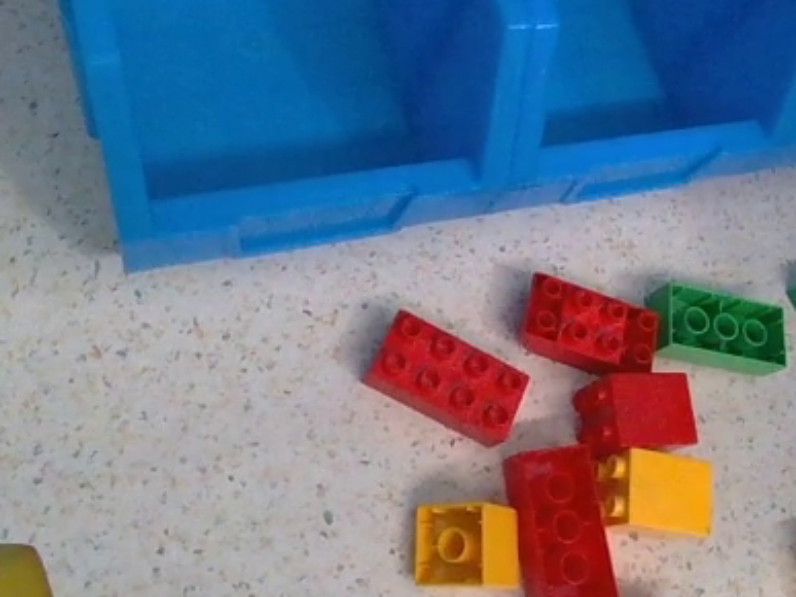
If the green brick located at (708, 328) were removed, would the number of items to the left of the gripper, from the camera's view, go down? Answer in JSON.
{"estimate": "no"}
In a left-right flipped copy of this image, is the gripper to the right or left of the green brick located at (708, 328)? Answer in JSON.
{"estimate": "right"}
